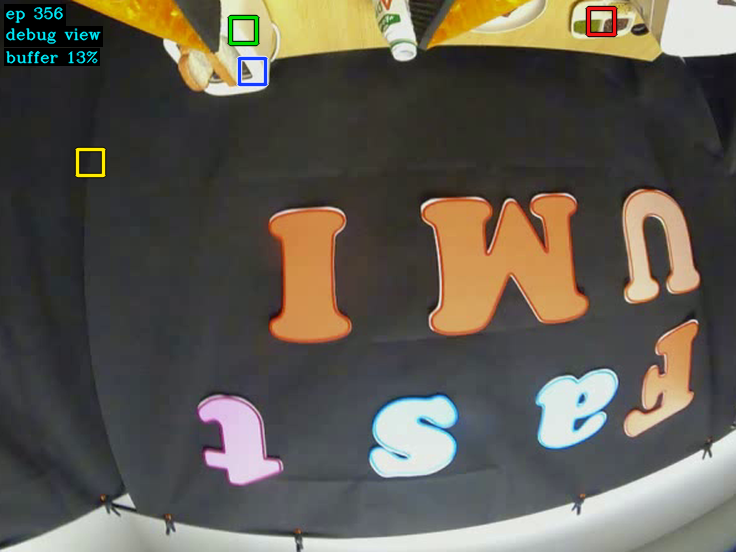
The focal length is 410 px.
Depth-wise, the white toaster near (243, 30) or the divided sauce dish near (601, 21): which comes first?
The nearer one is the white toaster.
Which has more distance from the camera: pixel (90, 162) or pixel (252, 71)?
Probably pixel (90, 162).
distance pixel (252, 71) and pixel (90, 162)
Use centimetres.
Close to 59.7 cm.
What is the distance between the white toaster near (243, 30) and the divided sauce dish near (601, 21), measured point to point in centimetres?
Best guess: 75.3 cm.
